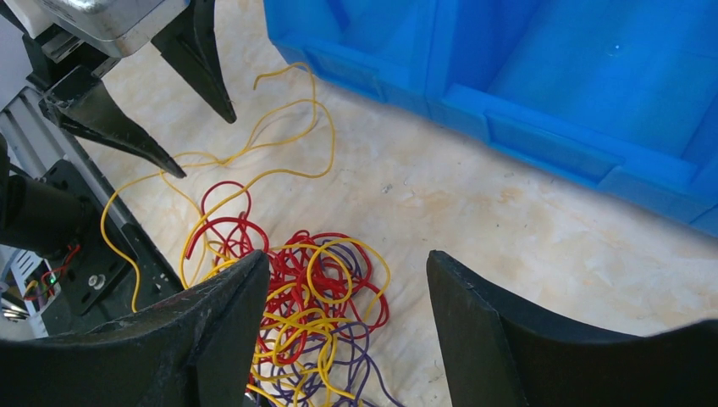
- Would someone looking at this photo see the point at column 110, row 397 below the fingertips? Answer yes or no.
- yes
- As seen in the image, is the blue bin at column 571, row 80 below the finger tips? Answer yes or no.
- no
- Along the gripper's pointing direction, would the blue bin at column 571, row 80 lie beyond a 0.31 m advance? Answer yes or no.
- no
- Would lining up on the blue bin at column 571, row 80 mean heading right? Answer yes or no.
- yes
